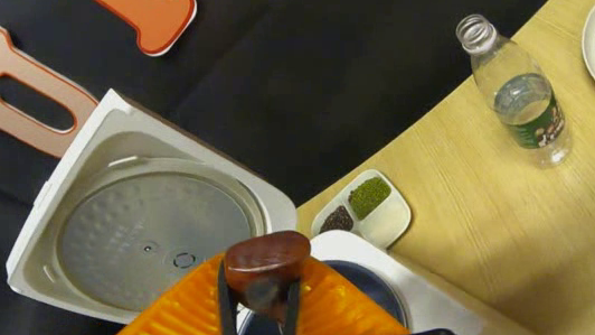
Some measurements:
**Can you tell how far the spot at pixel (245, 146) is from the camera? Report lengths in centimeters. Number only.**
64.8

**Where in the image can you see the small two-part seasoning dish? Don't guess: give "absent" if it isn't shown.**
(366, 207)

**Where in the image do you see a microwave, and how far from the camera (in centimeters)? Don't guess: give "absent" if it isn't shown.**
absent

